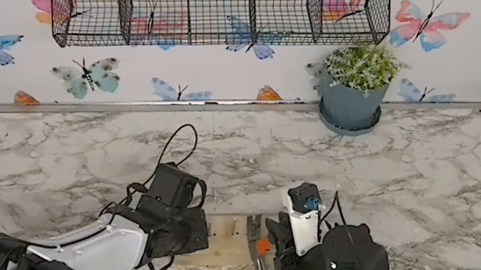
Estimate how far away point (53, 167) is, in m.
1.132
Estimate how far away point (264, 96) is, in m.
1.270
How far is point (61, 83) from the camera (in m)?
1.232
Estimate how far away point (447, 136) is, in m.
1.187
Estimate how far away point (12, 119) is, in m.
1.226
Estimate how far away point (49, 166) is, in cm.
113.5
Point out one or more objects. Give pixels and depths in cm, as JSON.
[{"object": "blue pot green plant", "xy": [364, 73], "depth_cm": 107.2}]
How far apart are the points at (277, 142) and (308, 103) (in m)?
0.165
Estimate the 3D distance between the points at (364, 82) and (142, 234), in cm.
60.9
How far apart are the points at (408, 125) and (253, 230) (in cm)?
47.6
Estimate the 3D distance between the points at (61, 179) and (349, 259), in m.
0.678
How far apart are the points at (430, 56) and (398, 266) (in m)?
0.460
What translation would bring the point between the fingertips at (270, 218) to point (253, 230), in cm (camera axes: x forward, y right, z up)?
12.7, -1.5, -3.3
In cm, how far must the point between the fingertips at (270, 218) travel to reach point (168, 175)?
16.9
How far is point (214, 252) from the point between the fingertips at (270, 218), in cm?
17.3
